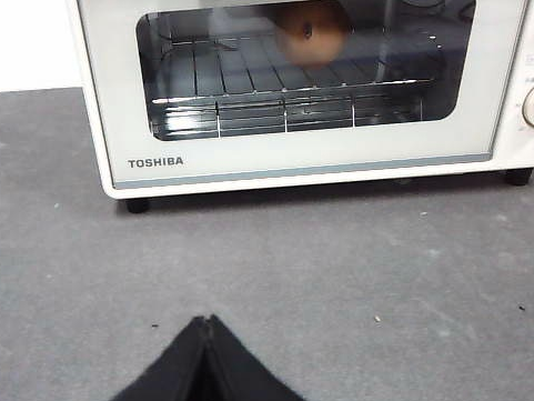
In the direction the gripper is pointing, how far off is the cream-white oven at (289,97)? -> 26.9 cm
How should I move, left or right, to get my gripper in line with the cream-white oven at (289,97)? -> Right
